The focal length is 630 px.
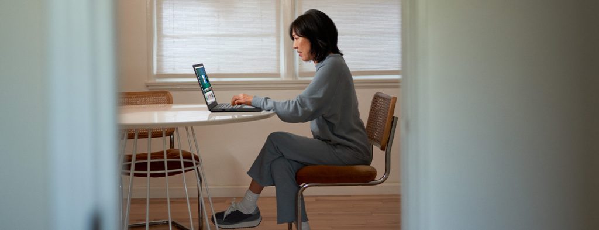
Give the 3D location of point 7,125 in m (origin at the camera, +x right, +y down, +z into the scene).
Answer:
(-0.43, 0.02, 0.93)

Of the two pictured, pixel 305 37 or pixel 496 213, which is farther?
pixel 305 37

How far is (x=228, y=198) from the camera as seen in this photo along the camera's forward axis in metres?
4.16

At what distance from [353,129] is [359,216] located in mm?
1061

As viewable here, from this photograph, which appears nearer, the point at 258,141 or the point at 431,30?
the point at 431,30

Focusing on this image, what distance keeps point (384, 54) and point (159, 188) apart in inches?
68.9

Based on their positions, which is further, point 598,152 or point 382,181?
point 382,181

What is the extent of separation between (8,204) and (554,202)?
0.94 metres

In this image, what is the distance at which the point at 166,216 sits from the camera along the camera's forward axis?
3.71 metres

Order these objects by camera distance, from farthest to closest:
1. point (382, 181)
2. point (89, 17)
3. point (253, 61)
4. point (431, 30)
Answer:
1. point (253, 61)
2. point (382, 181)
3. point (431, 30)
4. point (89, 17)

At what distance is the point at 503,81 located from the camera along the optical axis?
117 cm

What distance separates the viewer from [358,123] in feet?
9.04

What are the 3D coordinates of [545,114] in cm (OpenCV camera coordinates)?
(46, 0, 117)

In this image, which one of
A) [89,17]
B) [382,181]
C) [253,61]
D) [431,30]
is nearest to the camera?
[89,17]

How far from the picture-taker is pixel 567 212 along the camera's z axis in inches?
46.4

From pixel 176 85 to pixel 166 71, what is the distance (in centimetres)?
12

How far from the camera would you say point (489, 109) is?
1.18 metres

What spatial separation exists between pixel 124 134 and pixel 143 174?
519 millimetres

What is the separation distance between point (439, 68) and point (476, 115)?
0.38 feet

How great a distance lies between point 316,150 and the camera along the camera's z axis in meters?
2.68

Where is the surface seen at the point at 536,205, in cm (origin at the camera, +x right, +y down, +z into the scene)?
(45, 17, 118)

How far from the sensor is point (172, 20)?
13.5 feet

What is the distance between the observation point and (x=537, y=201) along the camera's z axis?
3.88ft
